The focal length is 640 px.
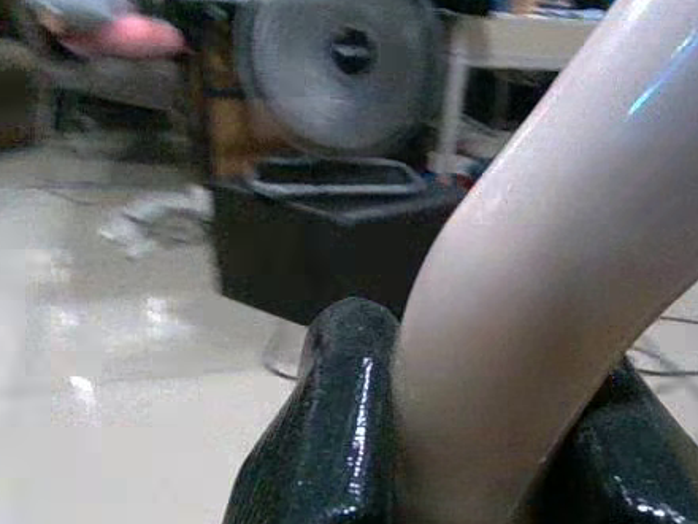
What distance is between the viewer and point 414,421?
0.066m

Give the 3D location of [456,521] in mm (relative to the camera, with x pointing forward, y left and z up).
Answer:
(68, -12, -28)

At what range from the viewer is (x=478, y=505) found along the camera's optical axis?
0.067m

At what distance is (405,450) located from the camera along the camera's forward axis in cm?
6.8

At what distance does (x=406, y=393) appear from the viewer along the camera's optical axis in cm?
6.7

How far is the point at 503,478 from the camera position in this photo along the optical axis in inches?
2.54

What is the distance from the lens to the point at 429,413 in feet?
0.213

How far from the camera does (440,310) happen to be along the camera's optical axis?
0.064m

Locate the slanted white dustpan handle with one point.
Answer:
(611, 172)

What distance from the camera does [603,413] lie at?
63 mm
